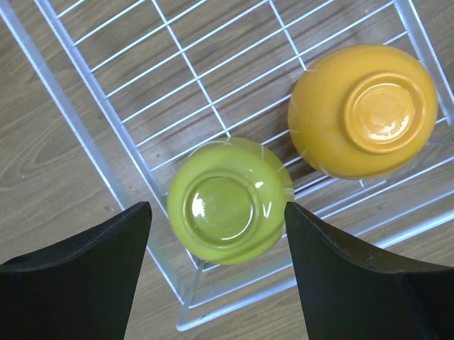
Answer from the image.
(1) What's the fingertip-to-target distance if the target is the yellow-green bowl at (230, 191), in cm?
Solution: 5.7 cm.
